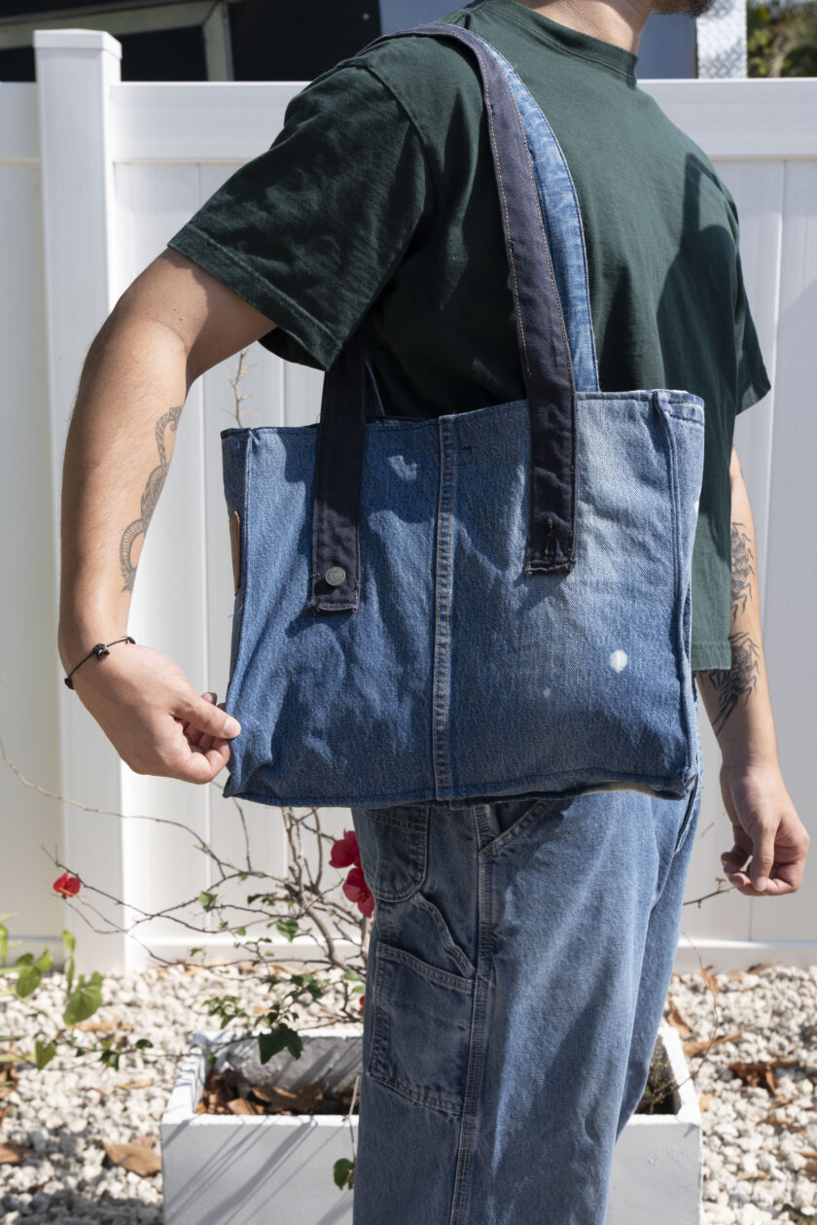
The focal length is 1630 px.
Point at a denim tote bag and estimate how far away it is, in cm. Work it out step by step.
Location: (473, 556)
Edges: (406, 801), (547, 122)
Size in the image = sqrt((547 - 406)^2 + (801 - 122)^2) = 693 px
Real size: about 59.8 cm
Depth = focal length * real size / size in the image = 1630 * 59.8 / 693 = 140.7 cm
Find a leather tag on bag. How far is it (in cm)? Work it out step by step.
Location: (235, 547)
Edges: (235, 511), (236, 594)
Size in the image = sqrt((236 - 235)^2 + (594 - 511)^2) = 83 px
Real size: about 7.3 cm
Depth = focal length * real size / size in the image = 1630 * 7.3 / 83 = 143.4 cm
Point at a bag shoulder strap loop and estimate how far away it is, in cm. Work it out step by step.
Location: (533, 362)
Edges: (352, 607), (499, 62)
Size in the image = sqrt((499 - 352)^2 + (607 - 62)^2) = 564 px
Real size: about 48.4 cm
Depth = focal length * real size / size in the image = 1630 * 48.4 / 564 = 139.9 cm
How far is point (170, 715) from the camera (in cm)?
137.9
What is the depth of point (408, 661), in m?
1.407
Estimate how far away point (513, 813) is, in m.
1.460
